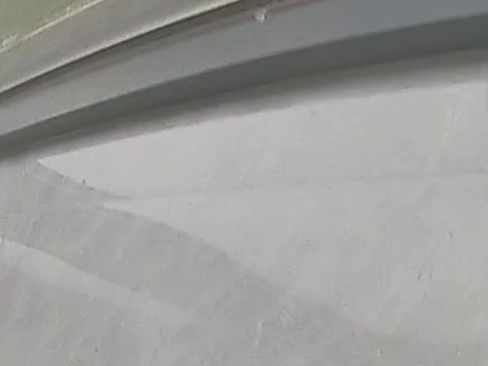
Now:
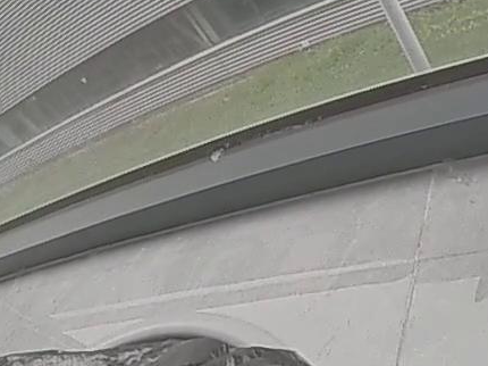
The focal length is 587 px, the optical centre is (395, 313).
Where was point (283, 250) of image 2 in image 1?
[356, 138]
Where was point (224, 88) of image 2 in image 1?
out of view
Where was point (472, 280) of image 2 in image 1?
out of view
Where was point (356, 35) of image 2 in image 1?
out of view
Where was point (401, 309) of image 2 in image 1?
out of view
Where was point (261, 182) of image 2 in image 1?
[323, 55]
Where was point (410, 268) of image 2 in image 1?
out of view
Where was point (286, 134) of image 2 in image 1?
out of view
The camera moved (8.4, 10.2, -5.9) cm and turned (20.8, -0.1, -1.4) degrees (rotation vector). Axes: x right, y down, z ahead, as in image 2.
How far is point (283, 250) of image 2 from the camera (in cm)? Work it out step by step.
In image 1: (356, 138)
Lens distortion: small
Without the rotation = (356, 138) rotated by (-20.8, 0.1, 1.4) degrees = (360, 355)
Parallax in y = 355 − 250 = 105 px
Pixels from centre = 355 − 313 = 42 px
Depth = (focal length × move down − pixels from centre × move ahead) / parallax = (587 × 10.2 − 42 × (-5.9)) / 105 = (5987.4 − (-247.8)) / 105 = 6235.2 / 105 = 59.4 cm
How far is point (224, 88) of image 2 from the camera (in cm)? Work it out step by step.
In image 1: out of view, so can't triangulate
Depth ≈ 62.7 cm
